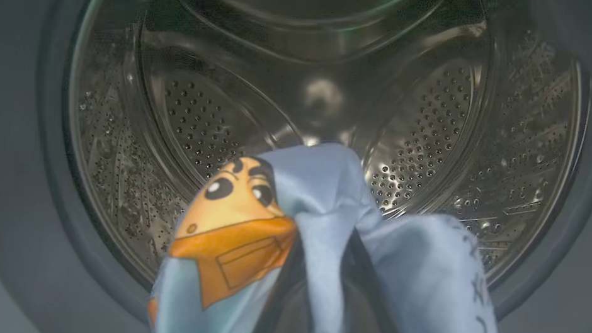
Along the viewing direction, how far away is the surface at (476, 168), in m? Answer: 0.425 m
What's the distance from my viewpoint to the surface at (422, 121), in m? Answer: 0.438 m
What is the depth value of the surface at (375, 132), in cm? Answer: 44.1 cm
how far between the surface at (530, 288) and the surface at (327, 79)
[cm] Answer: 31.9 cm
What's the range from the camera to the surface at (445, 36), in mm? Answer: 393 mm
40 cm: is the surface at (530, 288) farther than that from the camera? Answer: no
